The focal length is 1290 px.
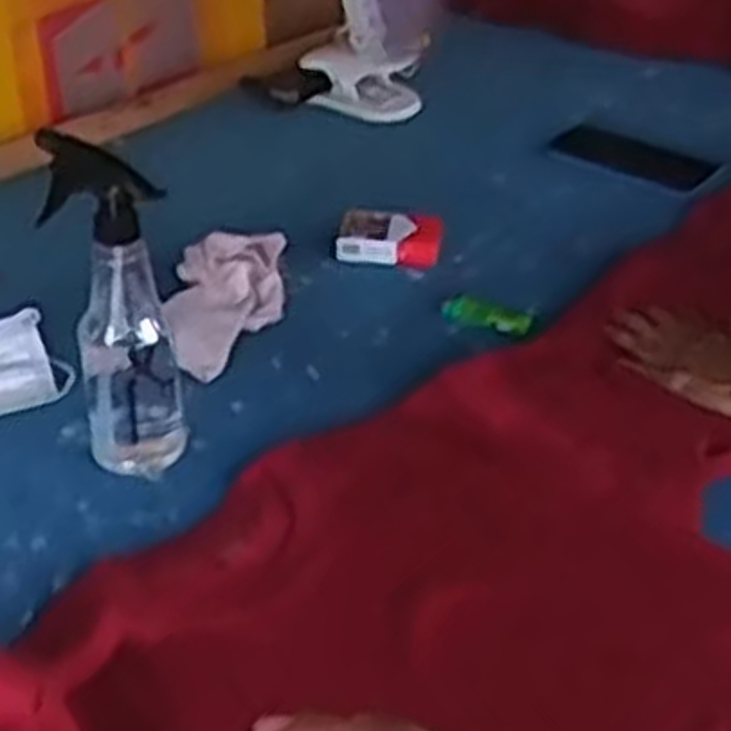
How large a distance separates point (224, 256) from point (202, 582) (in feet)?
1.179

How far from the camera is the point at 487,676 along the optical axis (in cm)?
77.5

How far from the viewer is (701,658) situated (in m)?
0.793

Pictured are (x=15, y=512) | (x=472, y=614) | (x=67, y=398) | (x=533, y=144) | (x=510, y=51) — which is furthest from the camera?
(x=510, y=51)

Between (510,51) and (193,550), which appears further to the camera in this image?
(510,51)

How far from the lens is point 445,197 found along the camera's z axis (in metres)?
1.341

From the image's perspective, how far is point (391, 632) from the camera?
80.3 cm

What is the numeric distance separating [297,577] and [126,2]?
2.998ft

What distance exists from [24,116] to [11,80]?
0.045m

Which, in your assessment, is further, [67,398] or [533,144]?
[533,144]

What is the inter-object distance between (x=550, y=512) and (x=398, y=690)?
176 millimetres

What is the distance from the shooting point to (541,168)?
53.05 inches

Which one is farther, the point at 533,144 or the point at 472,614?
the point at 533,144

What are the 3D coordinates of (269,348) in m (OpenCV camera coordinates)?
(-0.079, -0.014, 1.057)

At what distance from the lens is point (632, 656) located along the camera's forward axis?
2.587ft

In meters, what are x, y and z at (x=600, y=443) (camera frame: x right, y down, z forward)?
(0.164, 0.054, 0.911)

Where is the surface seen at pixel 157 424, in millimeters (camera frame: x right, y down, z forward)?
(-155, 44, 962)

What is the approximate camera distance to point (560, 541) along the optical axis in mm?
855

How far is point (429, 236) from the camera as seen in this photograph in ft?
3.800

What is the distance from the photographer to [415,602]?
0.823 m

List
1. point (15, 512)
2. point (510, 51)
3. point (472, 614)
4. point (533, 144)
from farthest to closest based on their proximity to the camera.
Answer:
1. point (510, 51)
2. point (533, 144)
3. point (15, 512)
4. point (472, 614)

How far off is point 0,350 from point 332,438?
28.0cm

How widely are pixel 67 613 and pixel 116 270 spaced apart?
8.84 inches
